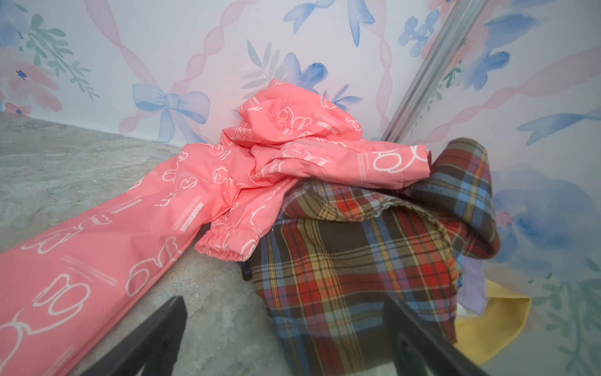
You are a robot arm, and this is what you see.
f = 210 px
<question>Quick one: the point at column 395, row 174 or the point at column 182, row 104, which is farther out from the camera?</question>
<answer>The point at column 182, row 104 is the more distant one.</answer>
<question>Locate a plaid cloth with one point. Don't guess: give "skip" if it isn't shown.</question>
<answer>column 351, row 260</answer>
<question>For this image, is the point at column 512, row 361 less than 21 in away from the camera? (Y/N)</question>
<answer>Y.</answer>
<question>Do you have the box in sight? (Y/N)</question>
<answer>N.</answer>
